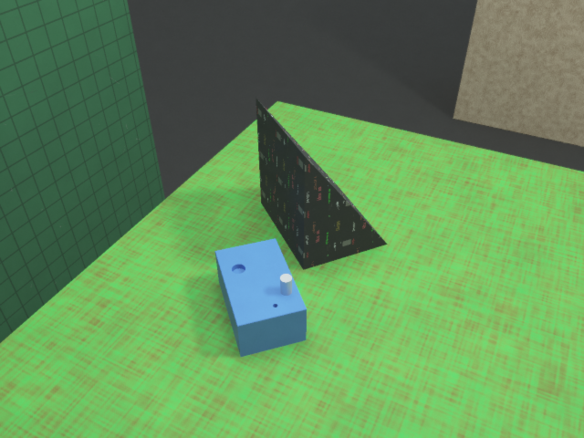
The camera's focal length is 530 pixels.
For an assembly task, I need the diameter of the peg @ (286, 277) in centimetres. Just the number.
1
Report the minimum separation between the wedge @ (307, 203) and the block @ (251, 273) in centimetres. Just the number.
3
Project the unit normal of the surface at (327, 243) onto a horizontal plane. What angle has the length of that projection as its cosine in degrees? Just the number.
0
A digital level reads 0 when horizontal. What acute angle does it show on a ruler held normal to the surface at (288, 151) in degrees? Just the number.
0
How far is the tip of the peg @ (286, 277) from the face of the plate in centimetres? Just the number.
2
